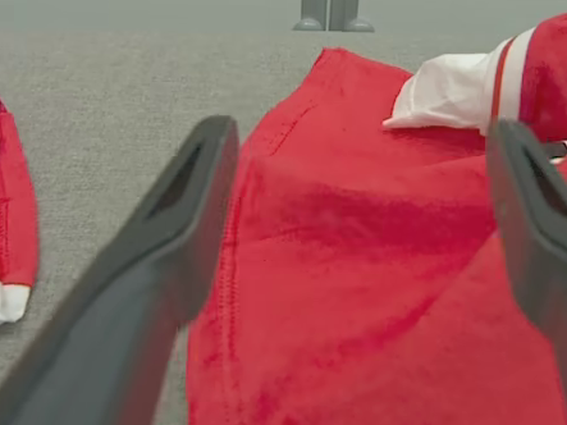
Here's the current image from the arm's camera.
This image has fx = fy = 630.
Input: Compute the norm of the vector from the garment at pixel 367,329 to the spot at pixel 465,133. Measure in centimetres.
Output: Approx. 13.5cm.
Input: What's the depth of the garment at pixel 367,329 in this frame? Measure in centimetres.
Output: Approx. 24.6cm.
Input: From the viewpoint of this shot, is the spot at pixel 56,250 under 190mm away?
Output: No.
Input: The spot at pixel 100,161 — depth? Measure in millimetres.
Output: Approx. 320mm.
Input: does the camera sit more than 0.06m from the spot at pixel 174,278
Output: Yes.
